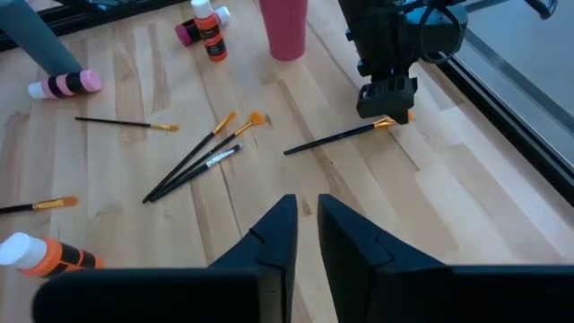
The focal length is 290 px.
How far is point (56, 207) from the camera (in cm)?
37.3
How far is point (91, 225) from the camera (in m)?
0.36
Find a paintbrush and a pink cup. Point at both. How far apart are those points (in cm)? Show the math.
Paintbrush: at (231, 115), depth ~ 42.8 cm
Pink cup: at (283, 48), depth ~ 46.3 cm
Difference in the image plane ~ 13.4 cm
Depth difference = 46.3 - 42.8 = 3.5 cm
Total distance = sqrt(difference in the image plane**2 + depth difference**2) = sqrt(13.4**2 + 3.5**2) = 13.8 cm
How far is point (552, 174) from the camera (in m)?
0.34
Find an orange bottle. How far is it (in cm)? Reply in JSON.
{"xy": [206, 17], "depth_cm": 43.0}
